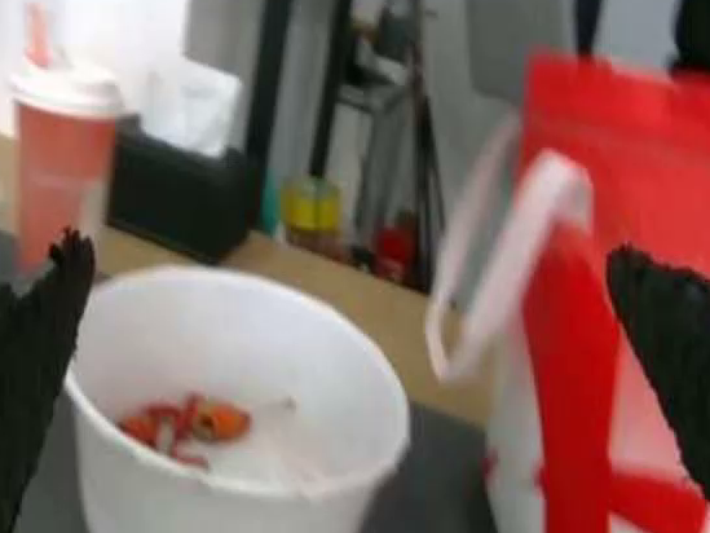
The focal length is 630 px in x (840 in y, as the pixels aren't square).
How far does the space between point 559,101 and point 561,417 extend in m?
0.128

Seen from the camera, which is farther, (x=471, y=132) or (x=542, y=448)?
(x=471, y=132)

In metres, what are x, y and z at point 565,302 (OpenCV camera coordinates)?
(0.112, 0.014, 0.347)

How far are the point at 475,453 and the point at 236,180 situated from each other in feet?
1.290

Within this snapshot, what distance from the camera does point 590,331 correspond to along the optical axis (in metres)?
0.332

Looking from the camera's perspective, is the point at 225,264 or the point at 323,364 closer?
the point at 323,364

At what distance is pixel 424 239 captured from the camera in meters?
2.971

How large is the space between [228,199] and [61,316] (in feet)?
2.289

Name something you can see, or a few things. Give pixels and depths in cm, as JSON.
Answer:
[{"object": "white bowl", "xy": [237, 441], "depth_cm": 51.0}]

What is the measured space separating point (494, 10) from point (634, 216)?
1.789 m

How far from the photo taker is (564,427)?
34.9 cm

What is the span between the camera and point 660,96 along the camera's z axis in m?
0.305

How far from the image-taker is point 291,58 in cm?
124.1

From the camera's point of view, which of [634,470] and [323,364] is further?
[323,364]

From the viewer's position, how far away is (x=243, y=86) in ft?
3.764

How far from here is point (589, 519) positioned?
33.4 centimetres

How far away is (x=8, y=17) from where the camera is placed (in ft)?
3.153

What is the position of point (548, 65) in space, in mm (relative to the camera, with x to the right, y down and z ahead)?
(105, -83, 353)
